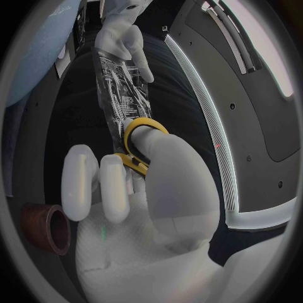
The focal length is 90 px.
> From the camera, how far is pixel [95, 143]?
503 mm
> Is it more than 930 mm from the camera to pixel [95, 85]? Write 1 for yes and 0 for no.
0
> Tell me the distance between the camera and pixel [220, 174].
1054 mm
> Pixel [198, 72] is how far from the camera?
1189 mm
> Tell me the distance between pixel [95, 143] and pixel [95, 85].
463 mm
